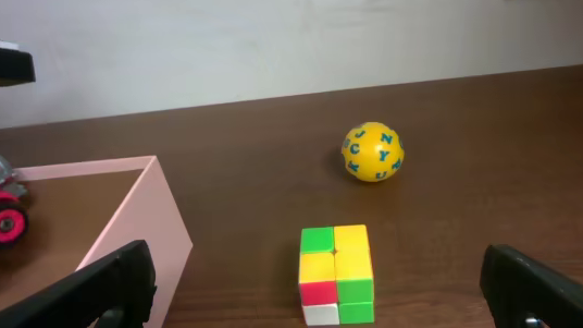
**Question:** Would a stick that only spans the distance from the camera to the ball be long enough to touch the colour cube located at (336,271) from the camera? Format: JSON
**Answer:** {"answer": "yes"}

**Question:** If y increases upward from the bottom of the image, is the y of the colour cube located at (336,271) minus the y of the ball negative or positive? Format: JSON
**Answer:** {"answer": "negative"}

